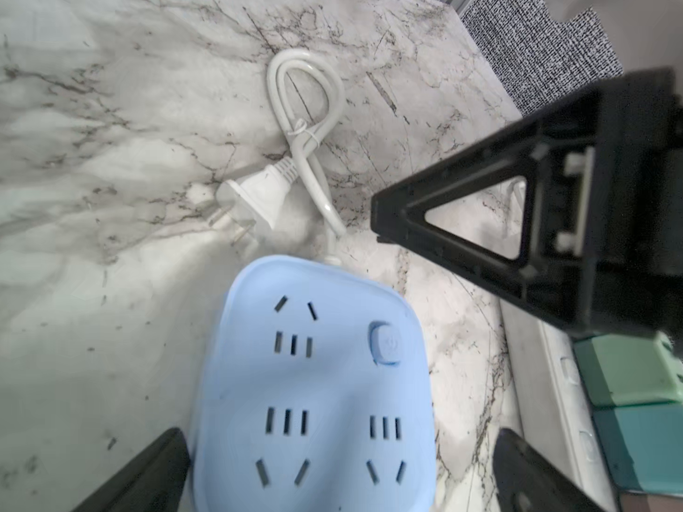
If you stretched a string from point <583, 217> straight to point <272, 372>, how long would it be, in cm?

Estimated: 9.5 cm.

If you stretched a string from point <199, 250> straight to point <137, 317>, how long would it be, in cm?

Estimated: 3.4 cm.

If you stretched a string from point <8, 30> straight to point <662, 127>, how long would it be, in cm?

Estimated: 22.1 cm.

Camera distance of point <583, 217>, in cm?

It's about 7.7 cm away.

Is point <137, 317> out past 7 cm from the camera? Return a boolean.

true

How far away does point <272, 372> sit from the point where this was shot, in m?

Looks like 0.101 m.

